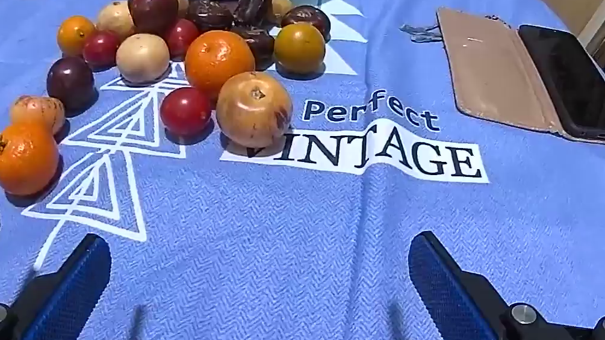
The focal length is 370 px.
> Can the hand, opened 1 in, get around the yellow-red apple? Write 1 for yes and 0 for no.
0
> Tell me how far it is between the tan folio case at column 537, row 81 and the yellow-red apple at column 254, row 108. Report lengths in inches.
10 in
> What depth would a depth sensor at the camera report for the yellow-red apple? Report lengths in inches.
8 in
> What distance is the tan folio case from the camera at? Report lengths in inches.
10 in
